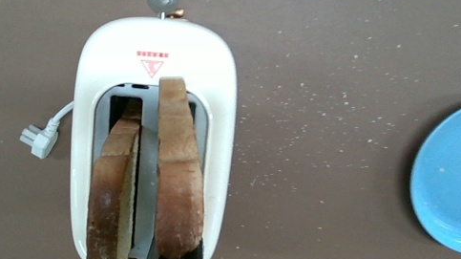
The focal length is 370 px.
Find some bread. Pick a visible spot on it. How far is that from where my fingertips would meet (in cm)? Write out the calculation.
Where the fingertips would meet: pixel (176, 256), depth ≈ 16.4 cm
Bread: pixel (178, 223), depth ≈ 13.4 cm
Ahead = object depth - fingertip depth = 13.4 - 16.4 = -3.0 cm
Right of the fingertips ≈ 0.3 cm
Down from the fingertips ≈ -2.4 cm
Straight-line distance = √(ahead² + right² + down²) = √((-3.0)² + 0.3² + (-2.4)²) = 3.9 cm
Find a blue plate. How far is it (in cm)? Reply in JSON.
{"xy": [456, 175], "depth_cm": 45.1}
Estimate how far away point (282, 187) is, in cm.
46.3
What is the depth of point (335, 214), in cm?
46.9
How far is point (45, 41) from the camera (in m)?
0.431
